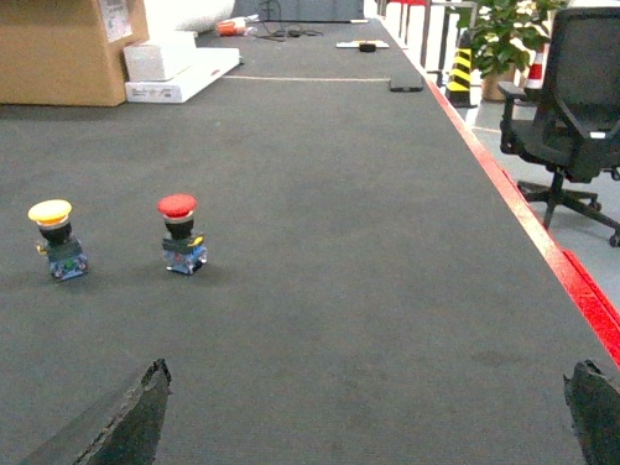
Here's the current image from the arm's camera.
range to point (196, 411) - 36.9 centimeters
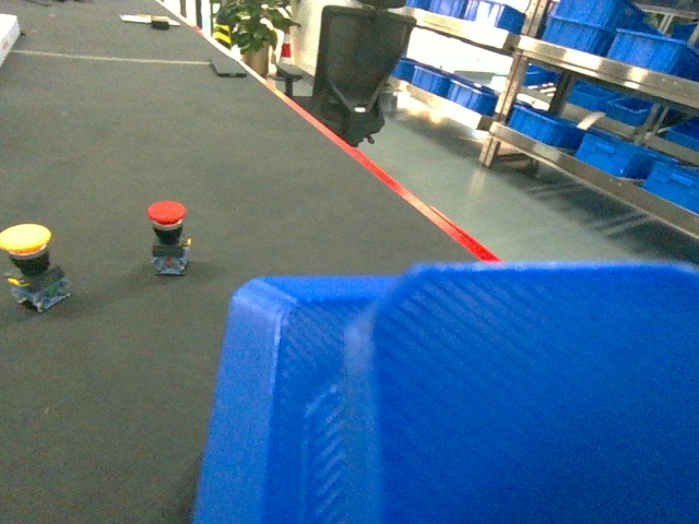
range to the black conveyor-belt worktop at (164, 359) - 40.5 centimeters
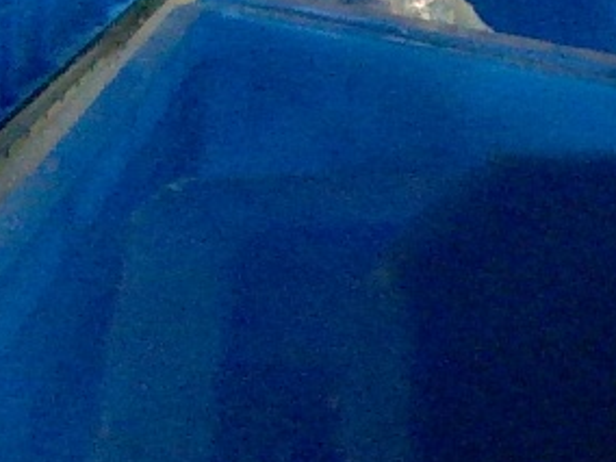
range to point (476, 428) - 9.4 centimeters
